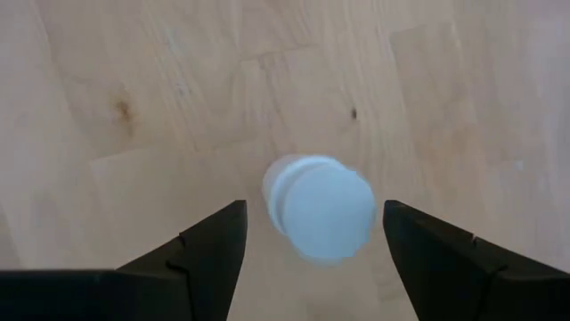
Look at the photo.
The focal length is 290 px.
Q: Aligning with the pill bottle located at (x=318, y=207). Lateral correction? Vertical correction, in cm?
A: 0.0 to the right, 0.6 up
